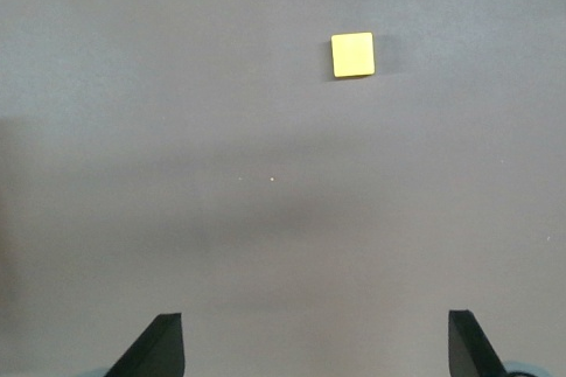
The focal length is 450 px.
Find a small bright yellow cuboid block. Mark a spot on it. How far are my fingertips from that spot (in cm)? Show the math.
Where the fingertips would meet: pixel (316, 320), depth ≈ 16.4 cm
Small bright yellow cuboid block: pixel (351, 48), depth ≈ 55.1 cm
Ahead = object depth - fingertip depth = 55.1 - 16.4 = 38.7 cm
Right of the fingertips ≈ 1.8 cm
Down from the fingertips ≈ -19.1 cm
Straight-line distance = √(ahead² + right² + down²) = √(38.7² + 1.8² + (-19.1)²) = 43.2 cm
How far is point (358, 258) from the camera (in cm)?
64.0
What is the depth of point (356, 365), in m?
0.67
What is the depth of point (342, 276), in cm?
64.6
